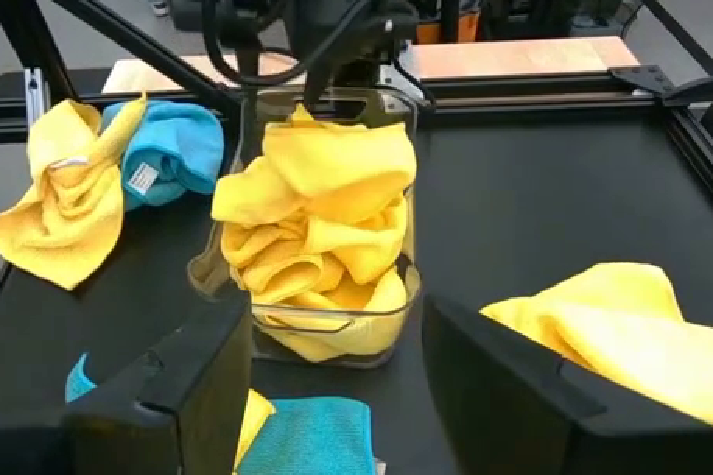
Would moving the gripper 300mm in its pointing direction leave it still before the teal cloth at pixel (x=310, y=457)?
No
Which way, up or down in its own camera frame, should the end effector shift to point directly at the teal cloth at pixel (x=310, y=457)?
Down
